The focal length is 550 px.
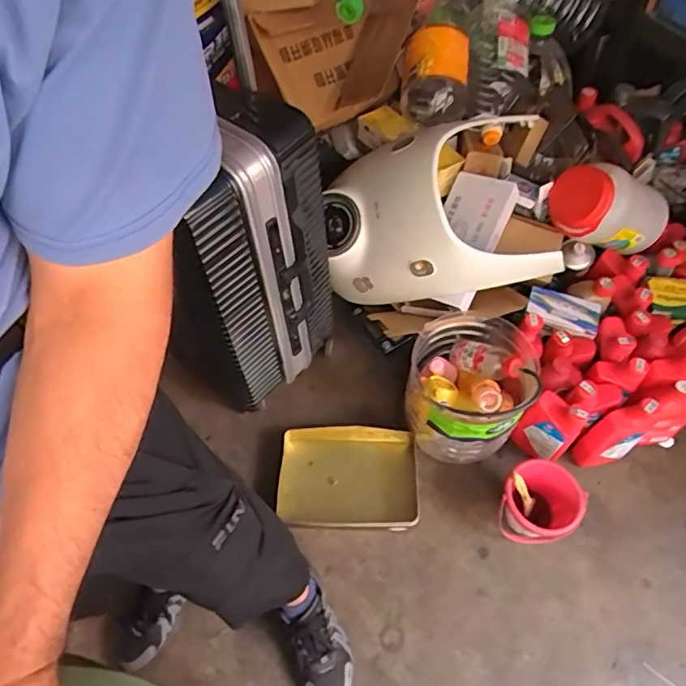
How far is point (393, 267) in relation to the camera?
1244mm

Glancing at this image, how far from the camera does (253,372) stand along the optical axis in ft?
4.048

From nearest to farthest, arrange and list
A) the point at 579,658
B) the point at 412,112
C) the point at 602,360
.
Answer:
1. the point at 579,658
2. the point at 602,360
3. the point at 412,112

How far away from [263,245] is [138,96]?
0.705 metres

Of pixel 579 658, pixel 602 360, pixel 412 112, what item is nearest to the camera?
pixel 579 658

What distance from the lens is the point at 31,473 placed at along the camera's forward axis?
32.8 centimetres

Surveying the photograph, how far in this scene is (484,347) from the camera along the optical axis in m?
1.208

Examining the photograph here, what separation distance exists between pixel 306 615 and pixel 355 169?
3.165 feet

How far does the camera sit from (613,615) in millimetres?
1147

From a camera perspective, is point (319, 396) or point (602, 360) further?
point (319, 396)

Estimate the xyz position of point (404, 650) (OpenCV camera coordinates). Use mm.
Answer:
(122, 611, 1091)

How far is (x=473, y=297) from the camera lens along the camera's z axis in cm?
128.9

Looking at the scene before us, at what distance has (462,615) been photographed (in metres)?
1.124

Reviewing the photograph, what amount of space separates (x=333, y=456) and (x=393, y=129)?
825mm

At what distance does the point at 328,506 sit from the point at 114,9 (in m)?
1.160

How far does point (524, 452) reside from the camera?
1.284 metres

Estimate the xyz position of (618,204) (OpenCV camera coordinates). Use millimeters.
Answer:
(635, -319, 1268)

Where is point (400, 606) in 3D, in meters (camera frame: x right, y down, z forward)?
(0.118, 0.542, 1.132)

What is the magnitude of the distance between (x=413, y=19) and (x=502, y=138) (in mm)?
372

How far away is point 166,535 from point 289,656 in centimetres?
71.6

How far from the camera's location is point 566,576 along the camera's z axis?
1199 millimetres

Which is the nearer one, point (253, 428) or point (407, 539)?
point (407, 539)

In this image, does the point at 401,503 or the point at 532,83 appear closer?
the point at 401,503
